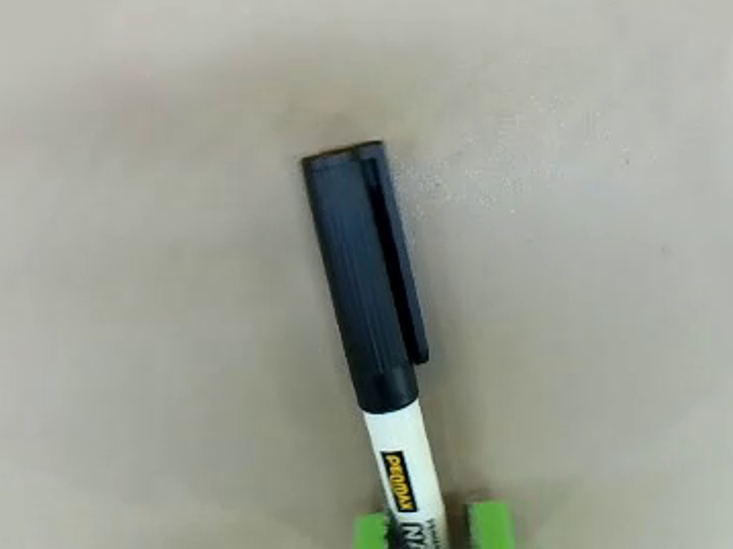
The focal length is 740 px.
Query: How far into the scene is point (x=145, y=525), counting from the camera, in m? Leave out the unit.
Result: 0.158
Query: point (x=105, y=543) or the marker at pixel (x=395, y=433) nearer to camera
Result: marker at pixel (x=395, y=433)
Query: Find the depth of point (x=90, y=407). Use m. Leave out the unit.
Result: 0.152
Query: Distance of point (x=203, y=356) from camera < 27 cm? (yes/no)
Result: Yes
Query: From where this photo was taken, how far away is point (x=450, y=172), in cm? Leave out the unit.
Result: 14.0
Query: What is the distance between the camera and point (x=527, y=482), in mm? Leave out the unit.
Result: 155
